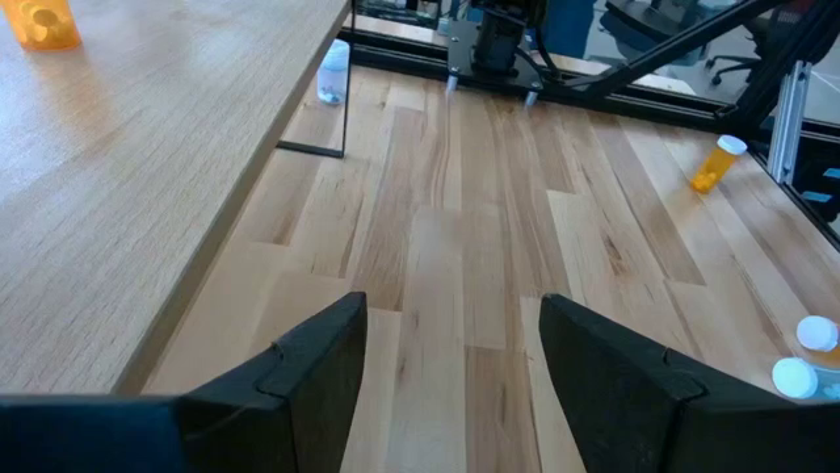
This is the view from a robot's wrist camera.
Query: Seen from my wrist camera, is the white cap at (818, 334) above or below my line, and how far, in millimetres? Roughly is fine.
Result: down by 123
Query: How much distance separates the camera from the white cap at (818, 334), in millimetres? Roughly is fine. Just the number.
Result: 324
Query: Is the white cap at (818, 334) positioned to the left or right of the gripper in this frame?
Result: right
